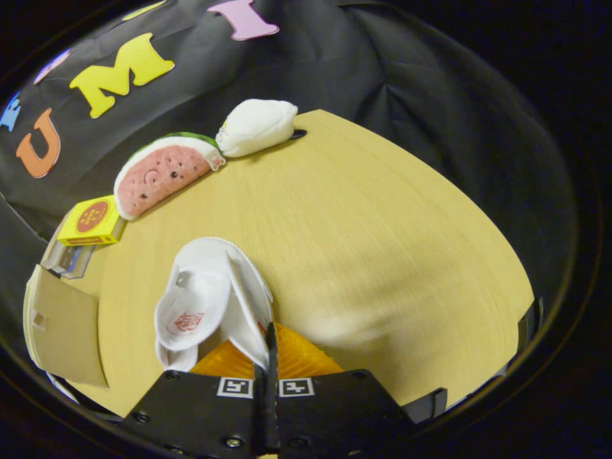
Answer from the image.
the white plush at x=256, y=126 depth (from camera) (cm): 33.6
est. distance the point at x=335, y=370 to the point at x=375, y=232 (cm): 16.8
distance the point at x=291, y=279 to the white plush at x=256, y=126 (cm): 32.1
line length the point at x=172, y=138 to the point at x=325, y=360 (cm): 48.2
